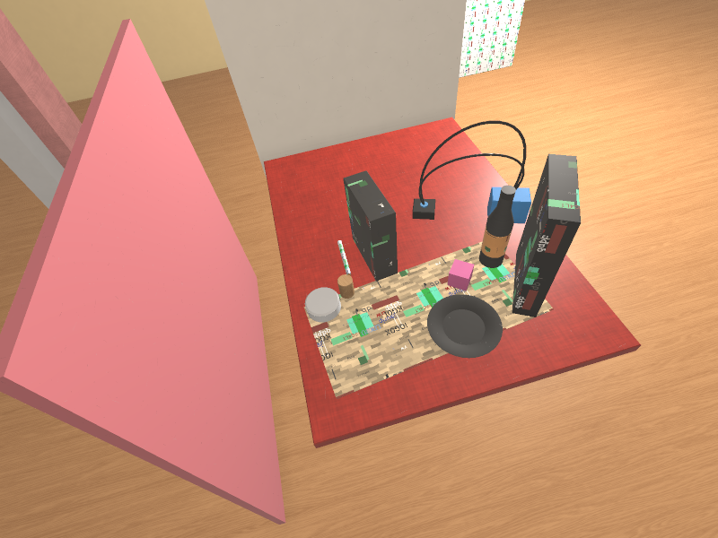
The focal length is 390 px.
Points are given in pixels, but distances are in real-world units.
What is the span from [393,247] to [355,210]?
12.8cm

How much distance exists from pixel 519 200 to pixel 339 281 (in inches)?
20.57

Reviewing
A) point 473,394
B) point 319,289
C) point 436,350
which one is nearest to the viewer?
point 473,394

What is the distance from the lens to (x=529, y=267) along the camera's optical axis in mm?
782

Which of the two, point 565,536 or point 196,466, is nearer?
point 196,466

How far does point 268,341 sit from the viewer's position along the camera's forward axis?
1635mm

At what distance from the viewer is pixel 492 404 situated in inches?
54.41

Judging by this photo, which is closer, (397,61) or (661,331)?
(397,61)

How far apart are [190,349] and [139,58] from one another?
2.502 feet

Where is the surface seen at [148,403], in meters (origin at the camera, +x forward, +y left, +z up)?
(0.608, 0.329, -0.209)

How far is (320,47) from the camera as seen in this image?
1.166 meters

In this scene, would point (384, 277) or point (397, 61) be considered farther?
point (397, 61)

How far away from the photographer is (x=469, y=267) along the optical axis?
94.5 centimetres

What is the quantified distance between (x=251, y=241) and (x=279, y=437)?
101.4 cm

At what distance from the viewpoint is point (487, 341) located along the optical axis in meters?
0.859

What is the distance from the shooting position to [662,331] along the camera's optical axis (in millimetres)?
1494

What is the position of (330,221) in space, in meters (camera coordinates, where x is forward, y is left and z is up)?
(1.168, 0.085, 0.144)

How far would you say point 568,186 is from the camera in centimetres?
72.2

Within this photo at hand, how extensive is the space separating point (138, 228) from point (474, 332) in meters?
0.728

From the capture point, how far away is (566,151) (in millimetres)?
2232

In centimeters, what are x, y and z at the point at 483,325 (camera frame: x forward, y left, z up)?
(89.1, -28.4, -13.0)

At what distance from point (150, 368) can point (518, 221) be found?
946 mm

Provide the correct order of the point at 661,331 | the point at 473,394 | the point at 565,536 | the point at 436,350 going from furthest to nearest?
the point at 661,331
the point at 565,536
the point at 436,350
the point at 473,394
